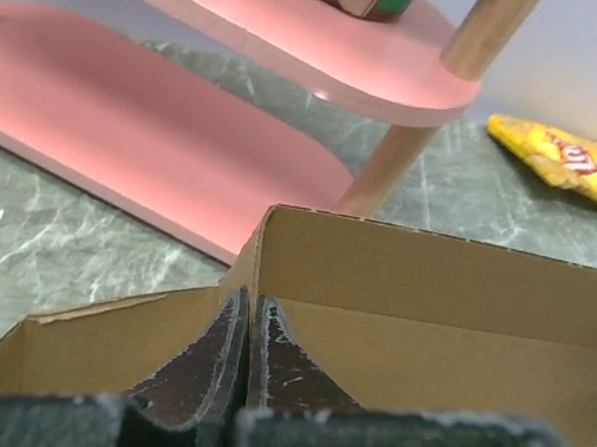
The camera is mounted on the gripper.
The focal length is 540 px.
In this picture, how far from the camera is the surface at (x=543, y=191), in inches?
28.1 inches.

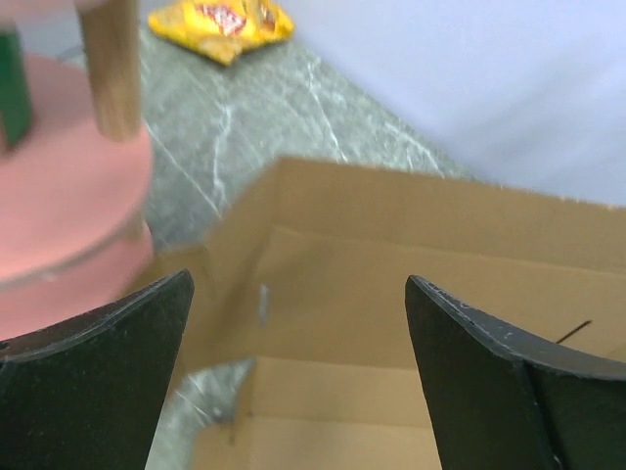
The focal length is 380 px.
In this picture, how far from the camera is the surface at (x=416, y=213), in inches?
9.6 inches.

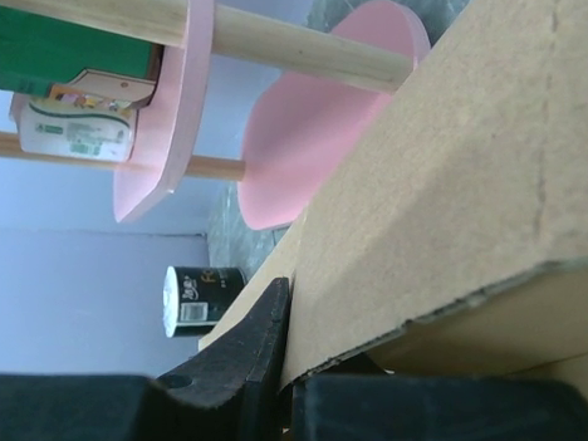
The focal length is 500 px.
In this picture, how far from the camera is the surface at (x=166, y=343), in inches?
33.1 inches.

